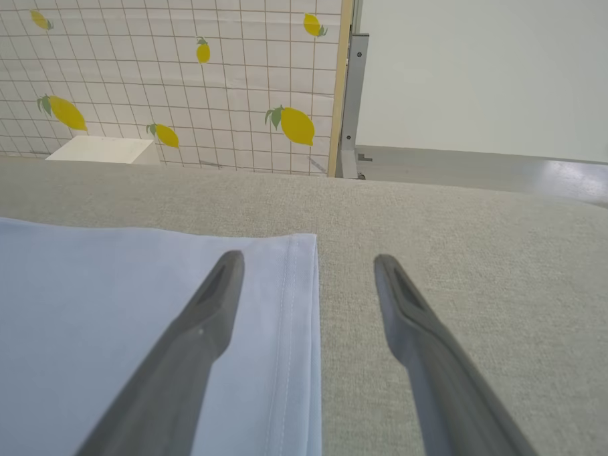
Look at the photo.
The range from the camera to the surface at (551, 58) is 30.9 in.
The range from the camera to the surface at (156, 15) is 25.8 in.
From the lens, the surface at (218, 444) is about 5.6 in away.
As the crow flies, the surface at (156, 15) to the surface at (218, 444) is 30.7 in.
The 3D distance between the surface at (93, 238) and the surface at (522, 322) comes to 11.7 in.
